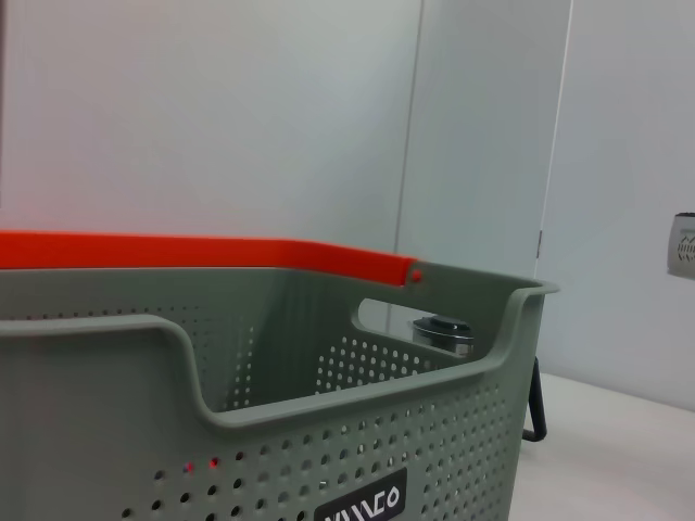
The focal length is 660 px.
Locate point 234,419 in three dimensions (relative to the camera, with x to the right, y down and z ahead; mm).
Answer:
(-36, 52, 223)

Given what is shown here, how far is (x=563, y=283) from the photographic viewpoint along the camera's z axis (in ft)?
3.153

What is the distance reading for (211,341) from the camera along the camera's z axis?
51.3 cm

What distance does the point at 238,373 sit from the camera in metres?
0.535

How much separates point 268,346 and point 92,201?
0.602ft

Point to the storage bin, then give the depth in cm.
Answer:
(327, 435), 26.1 cm

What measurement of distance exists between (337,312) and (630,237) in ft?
1.769

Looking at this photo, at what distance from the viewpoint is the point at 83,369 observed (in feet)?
0.616

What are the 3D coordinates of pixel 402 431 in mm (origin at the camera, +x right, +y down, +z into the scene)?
(27, 74, 295)

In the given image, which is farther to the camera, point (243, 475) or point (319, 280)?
point (319, 280)

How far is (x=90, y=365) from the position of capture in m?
0.189

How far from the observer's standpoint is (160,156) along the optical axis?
0.480m

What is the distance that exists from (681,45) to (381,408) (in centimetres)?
78.0

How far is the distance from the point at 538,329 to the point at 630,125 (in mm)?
615

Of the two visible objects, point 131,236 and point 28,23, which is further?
point 131,236

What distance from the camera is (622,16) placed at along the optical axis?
89.1 cm

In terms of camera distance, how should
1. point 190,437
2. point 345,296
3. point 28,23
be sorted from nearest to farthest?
point 190,437
point 28,23
point 345,296

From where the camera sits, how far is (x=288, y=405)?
0.792ft
